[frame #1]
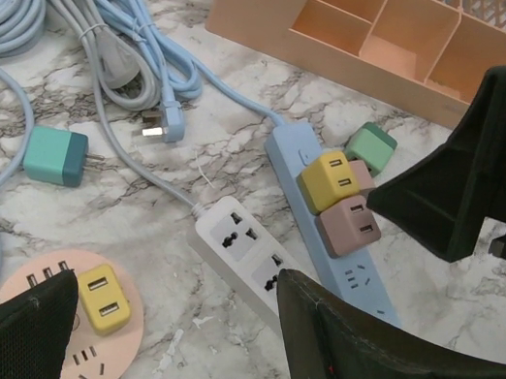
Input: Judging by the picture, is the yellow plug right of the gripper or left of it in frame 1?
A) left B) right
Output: A
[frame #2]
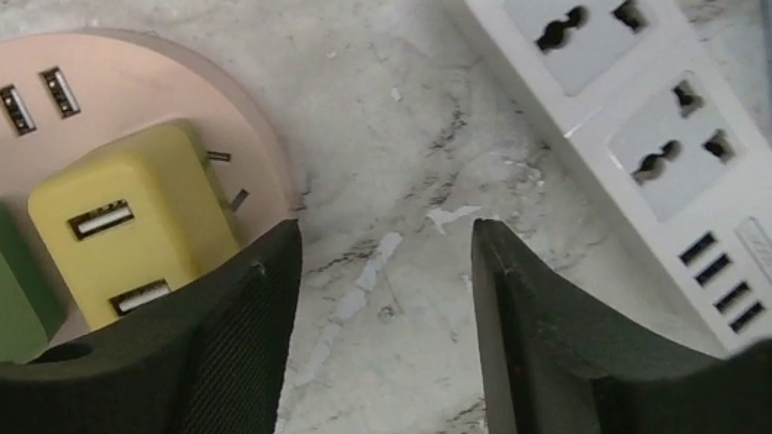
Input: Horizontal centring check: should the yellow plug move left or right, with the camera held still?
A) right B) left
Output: A
